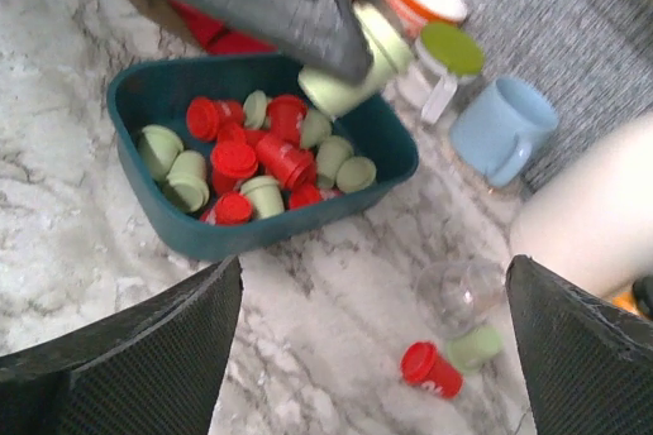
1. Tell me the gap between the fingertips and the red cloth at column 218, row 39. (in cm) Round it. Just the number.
44
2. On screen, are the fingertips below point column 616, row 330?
no
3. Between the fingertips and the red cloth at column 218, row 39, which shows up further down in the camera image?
the fingertips
